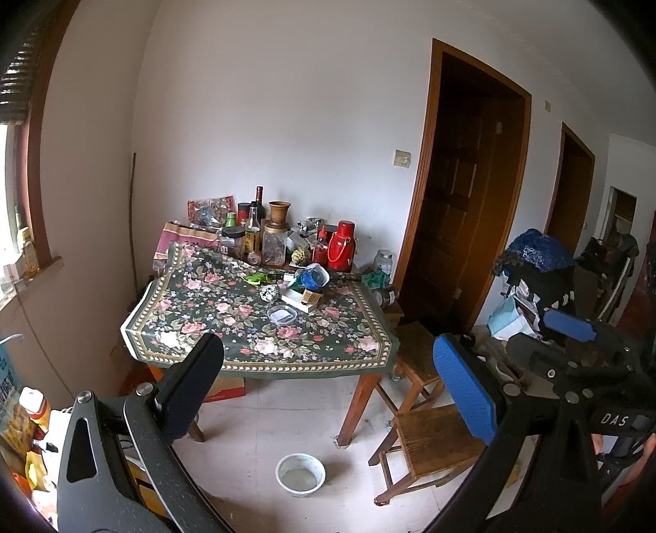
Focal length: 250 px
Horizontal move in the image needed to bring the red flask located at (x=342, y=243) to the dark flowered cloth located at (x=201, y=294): left.
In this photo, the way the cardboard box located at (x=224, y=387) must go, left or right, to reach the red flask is right.
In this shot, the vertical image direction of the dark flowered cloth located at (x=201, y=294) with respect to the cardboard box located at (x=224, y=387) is up.
